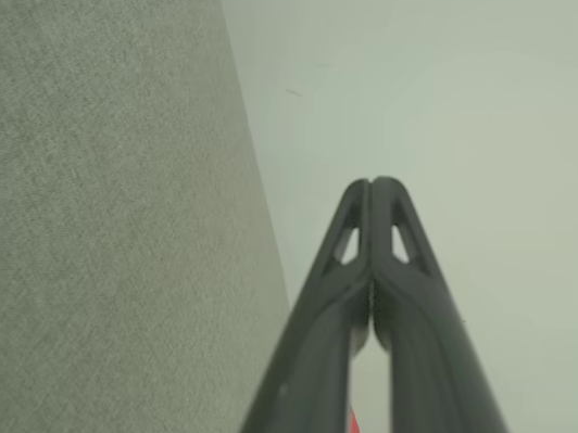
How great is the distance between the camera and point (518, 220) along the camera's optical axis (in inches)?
23.88

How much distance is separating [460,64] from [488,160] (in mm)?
119

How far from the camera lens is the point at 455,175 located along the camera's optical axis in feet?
1.939

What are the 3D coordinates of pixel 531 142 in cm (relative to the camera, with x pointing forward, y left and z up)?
(54.8, -26.8, 8.1)

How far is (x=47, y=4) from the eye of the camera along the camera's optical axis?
208 millimetres

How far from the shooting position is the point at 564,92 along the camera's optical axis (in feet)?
1.673

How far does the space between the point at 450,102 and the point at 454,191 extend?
0.114 metres

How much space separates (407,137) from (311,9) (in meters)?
0.174

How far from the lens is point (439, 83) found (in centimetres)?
53.1

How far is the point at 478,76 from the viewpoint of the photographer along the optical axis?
519 mm

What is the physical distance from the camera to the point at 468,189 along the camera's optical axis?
1.960 feet

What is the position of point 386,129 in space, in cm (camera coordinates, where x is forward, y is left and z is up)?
(57.5, -10.8, 9.7)

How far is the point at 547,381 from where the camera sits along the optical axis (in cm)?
72.2

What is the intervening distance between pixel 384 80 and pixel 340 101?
0.053 meters

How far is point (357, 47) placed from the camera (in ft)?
1.724

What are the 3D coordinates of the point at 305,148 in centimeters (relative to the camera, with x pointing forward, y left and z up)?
(60.6, -2.0, 7.9)
